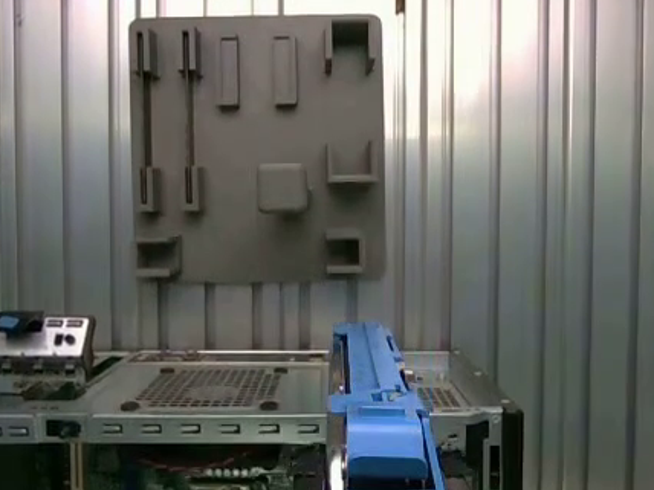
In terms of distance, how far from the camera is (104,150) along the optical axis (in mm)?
503

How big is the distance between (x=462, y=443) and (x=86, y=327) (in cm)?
24.0

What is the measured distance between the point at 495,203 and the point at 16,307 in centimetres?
41.3

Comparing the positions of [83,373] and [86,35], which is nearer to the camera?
[83,373]

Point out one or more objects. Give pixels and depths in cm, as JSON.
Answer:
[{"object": "disk", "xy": [385, 483], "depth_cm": 13.2}]

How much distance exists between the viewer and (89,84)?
0.501 meters

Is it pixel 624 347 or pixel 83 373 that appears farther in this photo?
pixel 624 347

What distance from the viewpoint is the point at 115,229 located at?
50.5 cm

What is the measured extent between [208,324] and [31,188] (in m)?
0.187

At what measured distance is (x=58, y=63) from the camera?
0.500m

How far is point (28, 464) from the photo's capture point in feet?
1.596

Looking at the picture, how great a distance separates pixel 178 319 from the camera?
507 mm

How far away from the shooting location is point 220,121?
49.2 centimetres

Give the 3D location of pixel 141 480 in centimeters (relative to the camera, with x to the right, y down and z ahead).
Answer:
(-15.2, 19.3, 49.4)

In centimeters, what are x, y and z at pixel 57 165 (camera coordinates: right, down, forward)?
(-22.5, -6.6, 50.3)

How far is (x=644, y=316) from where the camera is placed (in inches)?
19.92

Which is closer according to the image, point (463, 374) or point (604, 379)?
point (463, 374)

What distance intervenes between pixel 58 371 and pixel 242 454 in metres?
0.174
